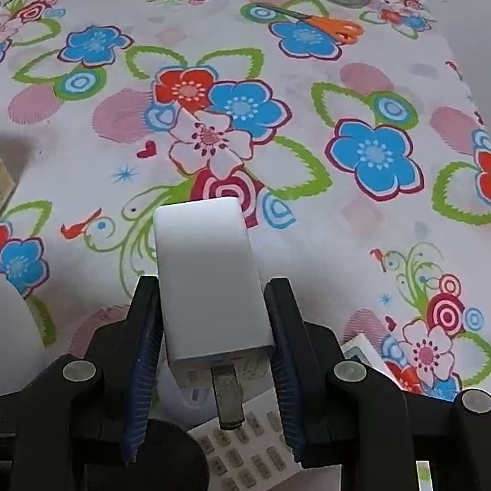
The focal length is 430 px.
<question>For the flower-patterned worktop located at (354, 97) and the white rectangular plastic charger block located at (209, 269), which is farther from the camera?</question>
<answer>flower-patterned worktop</answer>
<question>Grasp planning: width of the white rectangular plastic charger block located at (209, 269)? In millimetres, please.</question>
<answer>25</answer>
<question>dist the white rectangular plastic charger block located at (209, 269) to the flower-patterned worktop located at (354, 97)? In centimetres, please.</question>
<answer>29.8</answer>
